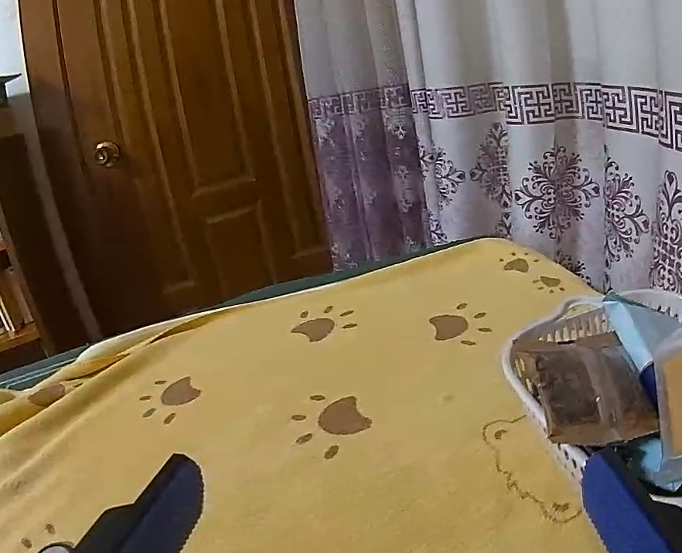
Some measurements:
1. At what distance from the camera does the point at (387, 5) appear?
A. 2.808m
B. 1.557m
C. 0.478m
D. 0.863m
D.
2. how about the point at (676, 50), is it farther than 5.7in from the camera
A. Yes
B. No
A.
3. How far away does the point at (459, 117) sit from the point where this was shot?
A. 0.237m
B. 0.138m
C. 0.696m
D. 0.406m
C.
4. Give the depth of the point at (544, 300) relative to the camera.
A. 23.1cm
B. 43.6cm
B.
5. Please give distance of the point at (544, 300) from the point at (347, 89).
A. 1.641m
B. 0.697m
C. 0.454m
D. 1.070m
B.
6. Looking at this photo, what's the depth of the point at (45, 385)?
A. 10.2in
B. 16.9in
B.
